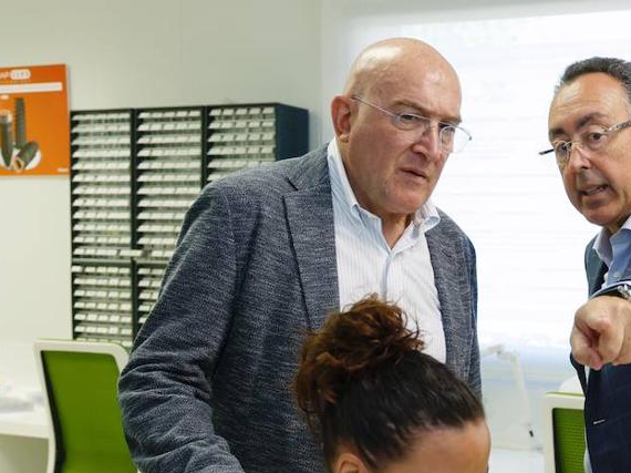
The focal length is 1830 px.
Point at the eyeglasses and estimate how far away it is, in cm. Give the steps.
Pixel: (423, 124)
Opposite edges: (350, 98), (468, 141)
Apparent span = √((468 - 350)² + (141 - 98)²) = 126 px
Actual span ≈ 19.4 cm
Depth = focal length × actual span / apparent span = 1830 × 19.4 / 126 = 281.8 cm
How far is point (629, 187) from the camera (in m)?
2.86
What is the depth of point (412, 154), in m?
2.77
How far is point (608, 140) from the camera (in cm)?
285.2
